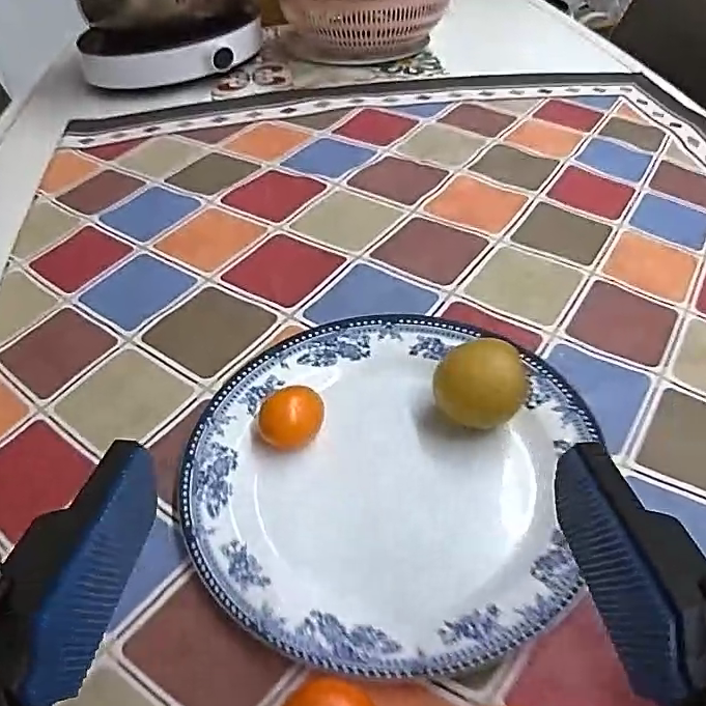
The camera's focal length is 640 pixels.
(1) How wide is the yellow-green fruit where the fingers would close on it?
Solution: The breadth of the yellow-green fruit is about 5.1 centimeters.
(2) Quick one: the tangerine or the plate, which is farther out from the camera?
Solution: Of the plate and the tangerine, the more remote from the camera is the tangerine.
